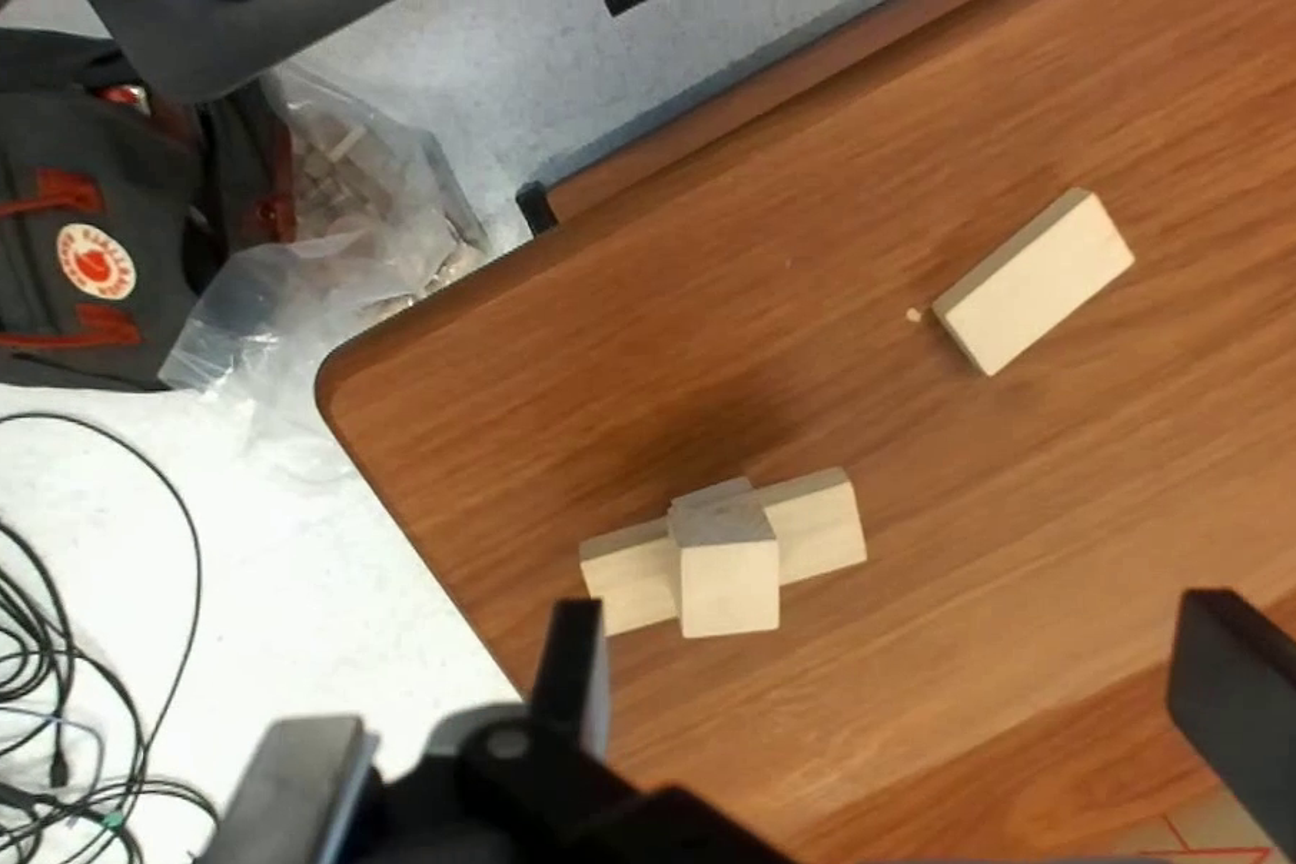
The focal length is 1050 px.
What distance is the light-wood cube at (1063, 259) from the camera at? 33cm
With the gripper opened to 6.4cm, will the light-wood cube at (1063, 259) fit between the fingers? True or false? true
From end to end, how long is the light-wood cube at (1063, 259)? 6cm
